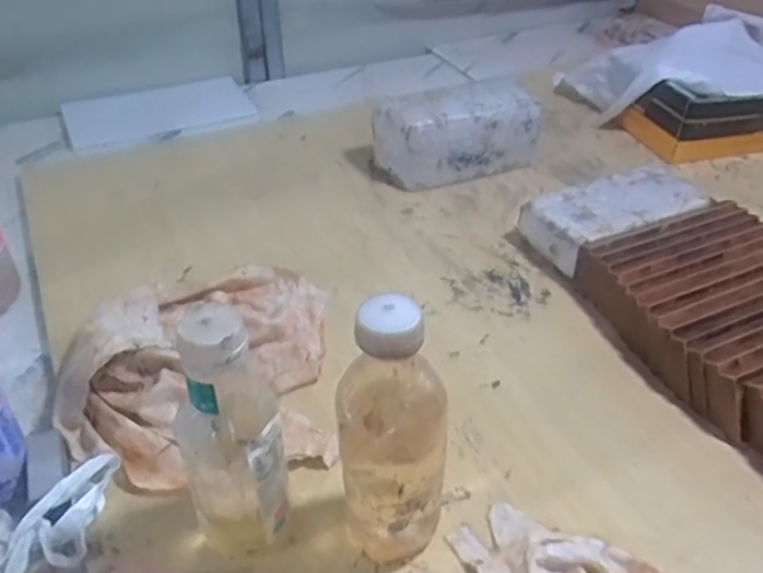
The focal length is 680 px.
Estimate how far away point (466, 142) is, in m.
0.889
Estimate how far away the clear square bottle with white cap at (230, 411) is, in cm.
45.1
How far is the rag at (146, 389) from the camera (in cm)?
63.0
